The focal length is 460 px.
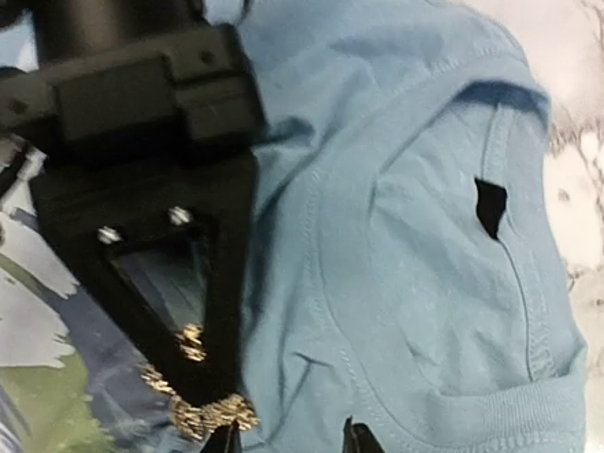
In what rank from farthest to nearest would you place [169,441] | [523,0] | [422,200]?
[523,0] → [422,200] → [169,441]

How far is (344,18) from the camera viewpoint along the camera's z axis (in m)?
0.214

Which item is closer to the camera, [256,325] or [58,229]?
[58,229]

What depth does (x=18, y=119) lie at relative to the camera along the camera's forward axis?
8.6 cm

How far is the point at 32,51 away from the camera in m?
0.246

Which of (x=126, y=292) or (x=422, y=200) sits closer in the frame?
(x=126, y=292)

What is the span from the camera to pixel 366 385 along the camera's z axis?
146mm

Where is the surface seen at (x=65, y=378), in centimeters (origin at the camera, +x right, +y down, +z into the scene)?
(-9.3, 6.1, 15.9)

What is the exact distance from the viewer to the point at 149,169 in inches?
4.73

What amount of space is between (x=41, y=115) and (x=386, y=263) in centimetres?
12.2

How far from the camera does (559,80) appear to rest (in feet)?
0.658

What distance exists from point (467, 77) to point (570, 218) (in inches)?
2.94

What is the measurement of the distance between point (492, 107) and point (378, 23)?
6.7 centimetres

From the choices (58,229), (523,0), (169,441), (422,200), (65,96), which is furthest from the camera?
(523,0)

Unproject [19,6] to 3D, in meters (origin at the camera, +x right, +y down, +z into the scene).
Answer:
(-0.099, -0.077, 0.128)

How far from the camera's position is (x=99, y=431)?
14.5 cm

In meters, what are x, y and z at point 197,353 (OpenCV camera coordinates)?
(-0.033, 0.041, 0.142)

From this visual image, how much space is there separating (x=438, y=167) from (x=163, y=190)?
0.110m

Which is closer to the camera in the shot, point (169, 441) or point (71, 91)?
point (71, 91)

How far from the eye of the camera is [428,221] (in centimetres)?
16.7

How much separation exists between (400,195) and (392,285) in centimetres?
3.6

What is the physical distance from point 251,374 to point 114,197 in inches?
2.87

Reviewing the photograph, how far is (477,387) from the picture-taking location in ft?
0.468
